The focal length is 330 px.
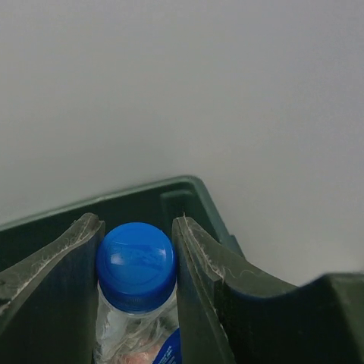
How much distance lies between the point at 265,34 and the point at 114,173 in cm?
21.8

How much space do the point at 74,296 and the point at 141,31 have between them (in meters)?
0.282

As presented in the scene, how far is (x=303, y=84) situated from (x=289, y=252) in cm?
27.2

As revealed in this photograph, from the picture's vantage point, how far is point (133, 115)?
350 millimetres

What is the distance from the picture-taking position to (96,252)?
119 mm

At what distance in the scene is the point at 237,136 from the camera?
15.71 inches

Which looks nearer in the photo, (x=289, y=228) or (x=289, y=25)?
(x=289, y=25)

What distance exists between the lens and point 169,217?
397 millimetres

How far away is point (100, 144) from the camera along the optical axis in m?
0.355

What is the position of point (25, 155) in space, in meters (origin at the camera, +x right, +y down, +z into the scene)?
(-0.168, -0.028, 0.337)

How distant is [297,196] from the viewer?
480 millimetres

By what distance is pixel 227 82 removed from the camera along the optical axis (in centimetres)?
36.2

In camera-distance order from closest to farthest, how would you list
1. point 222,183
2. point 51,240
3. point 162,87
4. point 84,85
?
point 84,85 → point 162,87 → point 51,240 → point 222,183

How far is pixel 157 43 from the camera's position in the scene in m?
0.320

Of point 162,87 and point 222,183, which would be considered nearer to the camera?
point 162,87

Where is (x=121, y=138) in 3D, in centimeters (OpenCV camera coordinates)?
(-6.8, -4.8, 35.9)

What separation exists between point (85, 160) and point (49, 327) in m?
0.308

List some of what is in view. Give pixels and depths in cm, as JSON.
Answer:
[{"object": "blue cap", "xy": [136, 265], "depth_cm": 11.1}]
